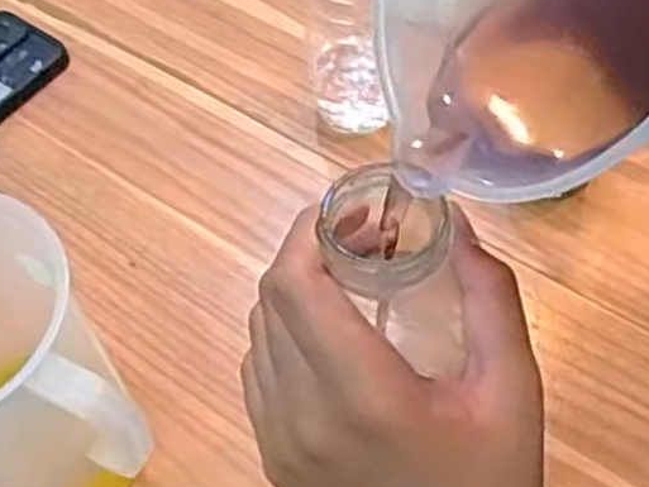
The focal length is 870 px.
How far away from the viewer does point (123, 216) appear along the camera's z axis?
0.60 meters

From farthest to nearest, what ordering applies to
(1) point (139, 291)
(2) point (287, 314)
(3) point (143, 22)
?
1. (3) point (143, 22)
2. (1) point (139, 291)
3. (2) point (287, 314)

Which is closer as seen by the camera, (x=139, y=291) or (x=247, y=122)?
(x=139, y=291)

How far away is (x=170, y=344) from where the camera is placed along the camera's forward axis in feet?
1.76

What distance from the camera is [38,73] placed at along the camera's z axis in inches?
26.12

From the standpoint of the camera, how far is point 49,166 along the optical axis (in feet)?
2.06

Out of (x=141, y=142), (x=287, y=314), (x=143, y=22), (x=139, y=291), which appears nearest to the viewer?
(x=287, y=314)

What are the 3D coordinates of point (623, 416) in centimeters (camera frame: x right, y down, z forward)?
(17.2, 10.0, 48.7)

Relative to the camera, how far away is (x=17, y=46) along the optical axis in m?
0.68

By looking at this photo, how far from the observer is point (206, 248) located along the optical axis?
22.69 inches

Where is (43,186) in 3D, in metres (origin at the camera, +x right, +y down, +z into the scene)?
(-0.192, -0.037, 0.617)

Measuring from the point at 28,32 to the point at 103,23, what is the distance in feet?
0.18

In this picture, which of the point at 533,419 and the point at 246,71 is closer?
the point at 533,419

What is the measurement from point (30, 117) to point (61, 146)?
37 mm

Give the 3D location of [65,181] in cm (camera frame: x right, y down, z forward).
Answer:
(-17.7, -4.1, 61.8)

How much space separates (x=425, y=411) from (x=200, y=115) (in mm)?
420

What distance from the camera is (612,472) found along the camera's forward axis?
0.47 meters

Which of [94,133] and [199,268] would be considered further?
[94,133]

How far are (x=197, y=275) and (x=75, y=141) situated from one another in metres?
0.15

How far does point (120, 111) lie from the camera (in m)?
0.65

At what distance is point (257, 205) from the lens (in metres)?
0.59

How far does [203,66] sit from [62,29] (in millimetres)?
119

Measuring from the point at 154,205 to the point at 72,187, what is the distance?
62 mm
